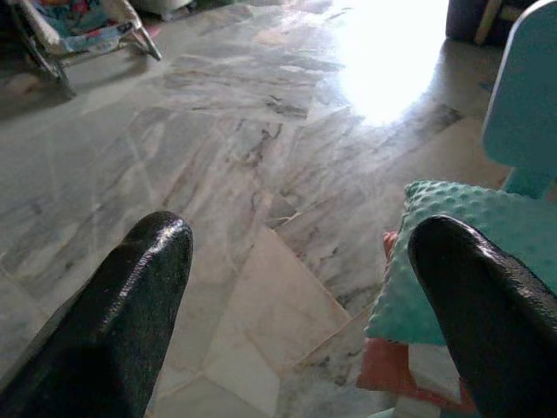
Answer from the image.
Need the farther of the spot at pixel column 14, row 212 and the spot at pixel column 347, row 351 from the camera. Tell me briefly. -> The spot at pixel column 14, row 212 is deeper.
Who's farther from the camera here, the spot at pixel column 495, row 351 or the spot at pixel column 259, row 144? Tell me briefly. -> The spot at pixel column 259, row 144.
Which sits closer to the camera, the spot at pixel column 231, row 354 or the spot at pixel column 306, row 186, in this frame? Tell me briefly. -> The spot at pixel column 231, row 354 sits closer.
Checking: how far is the marble floor near column 261, row 173 from my camera right now? Tell me briefly. -> Somewhere near 1.157 m.
What's the depth to the spot at pixel column 314, row 125? Tell me briefly. -> Its depth is about 1.313 m.
